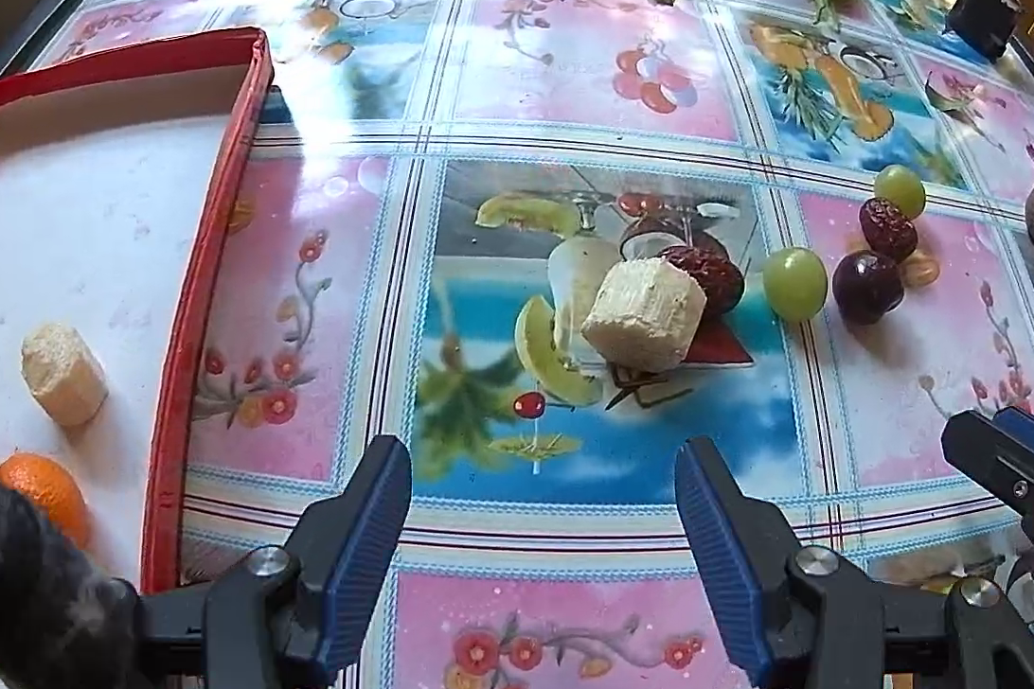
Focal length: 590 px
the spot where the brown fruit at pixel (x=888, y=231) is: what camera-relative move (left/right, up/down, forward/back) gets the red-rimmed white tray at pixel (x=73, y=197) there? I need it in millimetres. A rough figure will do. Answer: right by 351 millimetres / down by 18 millimetres / forward by 12 millimetres
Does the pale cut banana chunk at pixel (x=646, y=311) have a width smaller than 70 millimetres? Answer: yes
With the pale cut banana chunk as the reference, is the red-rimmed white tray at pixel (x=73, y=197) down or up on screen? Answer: up
